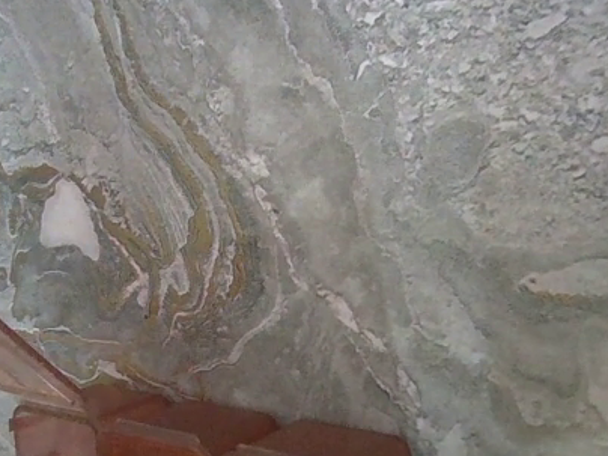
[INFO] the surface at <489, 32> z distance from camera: 9.3 centimetres.
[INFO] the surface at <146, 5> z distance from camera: 13.3 centimetres.
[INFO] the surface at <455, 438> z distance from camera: 9.8 centimetres.
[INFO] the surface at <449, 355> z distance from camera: 9.8 centimetres.
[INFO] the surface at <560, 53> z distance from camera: 8.7 centimetres.
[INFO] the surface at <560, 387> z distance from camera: 8.8 centimetres.
